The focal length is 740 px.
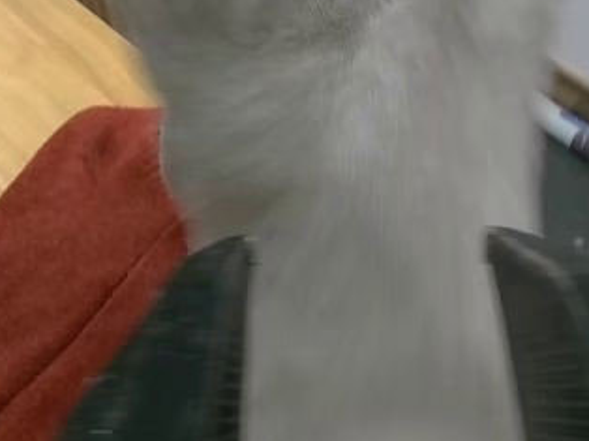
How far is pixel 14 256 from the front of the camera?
11.42 inches

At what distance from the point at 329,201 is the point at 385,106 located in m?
0.02

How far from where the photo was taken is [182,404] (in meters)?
0.07

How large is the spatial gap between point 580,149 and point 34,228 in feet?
3.24

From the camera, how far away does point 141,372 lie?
7.1cm

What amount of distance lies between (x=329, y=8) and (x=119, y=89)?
25.8cm

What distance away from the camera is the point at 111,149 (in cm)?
32.1

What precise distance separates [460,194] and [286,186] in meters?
0.03

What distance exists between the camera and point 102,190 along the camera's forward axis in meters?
0.31

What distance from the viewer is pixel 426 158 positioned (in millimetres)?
120

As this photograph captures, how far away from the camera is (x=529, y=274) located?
8.6 cm

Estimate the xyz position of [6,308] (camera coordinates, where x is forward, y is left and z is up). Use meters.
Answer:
(0.274, 0.106, -0.032)

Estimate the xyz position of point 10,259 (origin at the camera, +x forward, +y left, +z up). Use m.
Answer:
(0.289, 0.111, -0.015)

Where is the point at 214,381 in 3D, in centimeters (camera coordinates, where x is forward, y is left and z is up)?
(7.0, 0.7, -1.5)

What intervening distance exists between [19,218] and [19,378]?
75 mm

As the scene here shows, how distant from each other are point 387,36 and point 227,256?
51 millimetres

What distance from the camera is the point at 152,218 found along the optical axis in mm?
298

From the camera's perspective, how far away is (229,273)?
8.7cm
